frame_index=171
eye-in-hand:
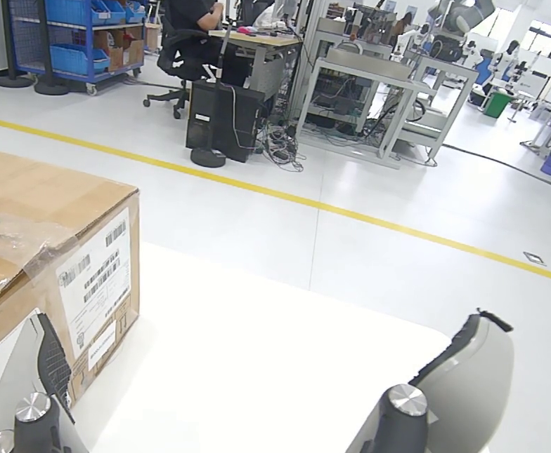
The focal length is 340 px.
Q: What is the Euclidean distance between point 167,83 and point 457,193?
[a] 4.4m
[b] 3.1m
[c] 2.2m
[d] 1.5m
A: b
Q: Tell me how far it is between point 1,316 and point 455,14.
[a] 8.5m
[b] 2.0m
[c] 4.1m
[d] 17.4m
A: c
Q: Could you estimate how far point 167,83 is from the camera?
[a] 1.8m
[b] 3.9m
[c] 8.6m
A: b
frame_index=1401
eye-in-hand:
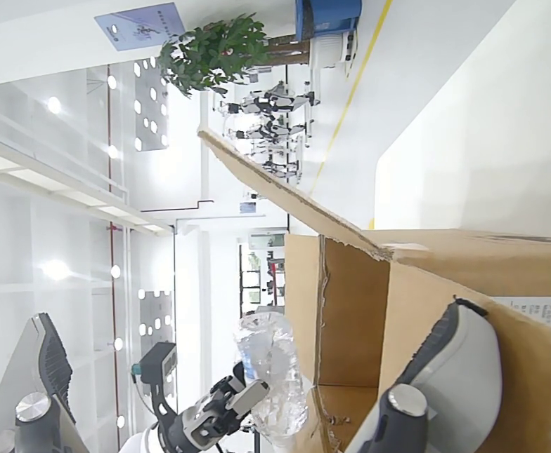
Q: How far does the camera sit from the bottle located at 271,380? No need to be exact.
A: 0.4m
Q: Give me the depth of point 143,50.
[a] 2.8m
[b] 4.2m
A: a
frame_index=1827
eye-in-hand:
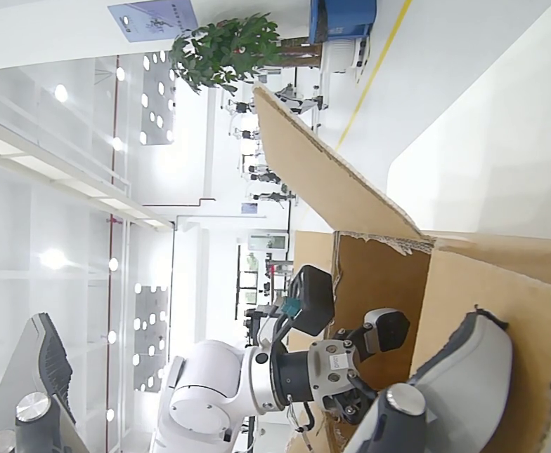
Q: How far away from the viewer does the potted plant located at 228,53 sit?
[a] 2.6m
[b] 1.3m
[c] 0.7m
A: a
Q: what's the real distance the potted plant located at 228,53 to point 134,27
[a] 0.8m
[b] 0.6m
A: a
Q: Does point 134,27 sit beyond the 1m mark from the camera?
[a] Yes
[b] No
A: a
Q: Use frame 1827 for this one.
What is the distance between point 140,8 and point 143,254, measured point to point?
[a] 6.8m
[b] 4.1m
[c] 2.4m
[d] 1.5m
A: b
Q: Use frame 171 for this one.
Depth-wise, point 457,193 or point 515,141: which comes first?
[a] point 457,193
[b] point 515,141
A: a
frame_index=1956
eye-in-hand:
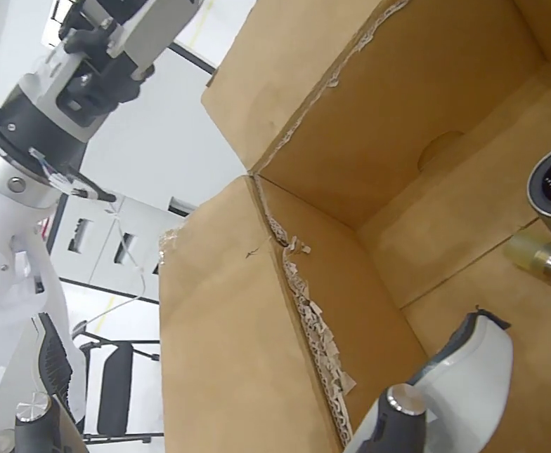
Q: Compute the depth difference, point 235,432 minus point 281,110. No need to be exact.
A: -0.1m
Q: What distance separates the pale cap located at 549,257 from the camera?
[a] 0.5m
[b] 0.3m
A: b
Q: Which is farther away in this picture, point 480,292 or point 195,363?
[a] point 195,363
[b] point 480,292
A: b
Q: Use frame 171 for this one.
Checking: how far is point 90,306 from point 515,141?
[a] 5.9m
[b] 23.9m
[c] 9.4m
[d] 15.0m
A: a
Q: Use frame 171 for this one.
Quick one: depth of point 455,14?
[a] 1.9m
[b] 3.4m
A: b
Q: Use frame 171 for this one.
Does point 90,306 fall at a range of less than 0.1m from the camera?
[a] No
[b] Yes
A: a
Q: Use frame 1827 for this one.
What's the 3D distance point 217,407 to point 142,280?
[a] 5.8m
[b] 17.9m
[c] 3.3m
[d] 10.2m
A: a
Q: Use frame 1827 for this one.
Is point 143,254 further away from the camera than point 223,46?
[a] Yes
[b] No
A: a
